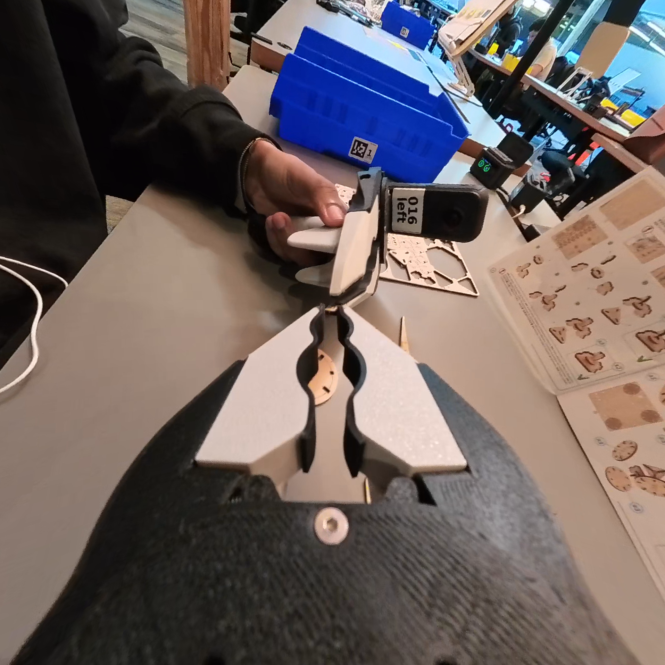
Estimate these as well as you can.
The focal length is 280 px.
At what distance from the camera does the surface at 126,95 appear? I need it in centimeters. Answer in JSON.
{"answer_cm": 25.1}
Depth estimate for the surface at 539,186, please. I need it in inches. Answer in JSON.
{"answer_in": 22.5}
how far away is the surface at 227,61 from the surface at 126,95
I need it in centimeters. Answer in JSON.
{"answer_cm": 182.9}
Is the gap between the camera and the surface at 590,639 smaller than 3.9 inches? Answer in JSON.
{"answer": true}
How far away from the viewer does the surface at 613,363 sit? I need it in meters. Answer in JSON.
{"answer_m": 0.272}
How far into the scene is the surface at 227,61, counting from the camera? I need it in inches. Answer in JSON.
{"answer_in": 59.9}
